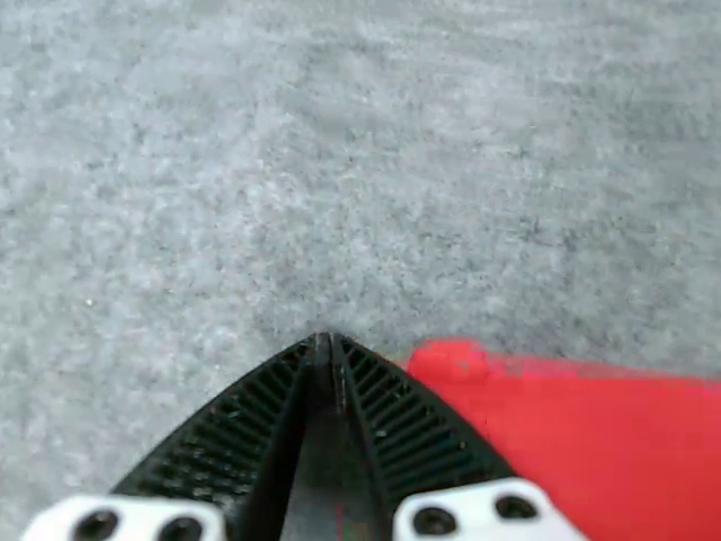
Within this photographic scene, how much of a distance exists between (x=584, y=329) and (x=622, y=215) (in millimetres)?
36

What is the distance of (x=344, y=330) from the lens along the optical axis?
0.471ft

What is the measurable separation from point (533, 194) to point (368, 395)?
85mm

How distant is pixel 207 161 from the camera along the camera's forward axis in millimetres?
161

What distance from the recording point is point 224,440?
0.300 feet

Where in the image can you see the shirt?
(585, 438)

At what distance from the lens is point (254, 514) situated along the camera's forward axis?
8.1cm

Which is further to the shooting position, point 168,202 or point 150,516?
point 168,202

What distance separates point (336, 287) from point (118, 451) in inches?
2.86

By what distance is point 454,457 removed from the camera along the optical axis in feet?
0.282

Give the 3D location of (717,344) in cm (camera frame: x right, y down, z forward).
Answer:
(10.0, 2.1, 13.8)

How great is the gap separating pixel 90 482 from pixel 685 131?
197 mm

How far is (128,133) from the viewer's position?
0.166 m

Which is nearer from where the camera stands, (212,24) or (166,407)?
(166,407)

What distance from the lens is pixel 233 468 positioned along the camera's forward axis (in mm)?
86

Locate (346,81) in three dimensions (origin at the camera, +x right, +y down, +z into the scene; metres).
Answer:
(0.000, -0.059, 0.166)

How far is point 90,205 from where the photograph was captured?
0.522 ft

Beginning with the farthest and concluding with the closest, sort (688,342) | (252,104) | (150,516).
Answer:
(252,104) > (688,342) > (150,516)
